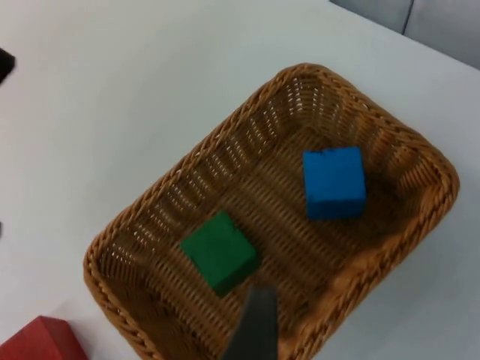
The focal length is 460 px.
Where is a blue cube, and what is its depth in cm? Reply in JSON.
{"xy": [334, 175], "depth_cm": 39.5}
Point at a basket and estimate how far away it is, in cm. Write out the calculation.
Position in the image: (322, 265)
Opposite edges: (189, 153), (349, 313)
Span in the image = √((349 - 189)² + (313 - 153)²) = 226 px
Real span ≈ 19.5 cm
Distance = focal length · real span / span in the image = 460 · 19.5 / 226 = 39.7 cm
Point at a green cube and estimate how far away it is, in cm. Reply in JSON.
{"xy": [223, 256], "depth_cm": 38.1}
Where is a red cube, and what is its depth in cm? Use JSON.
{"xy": [47, 339], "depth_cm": 39.0}
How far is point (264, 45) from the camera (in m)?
0.529
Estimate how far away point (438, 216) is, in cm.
37.1
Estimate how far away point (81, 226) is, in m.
0.477
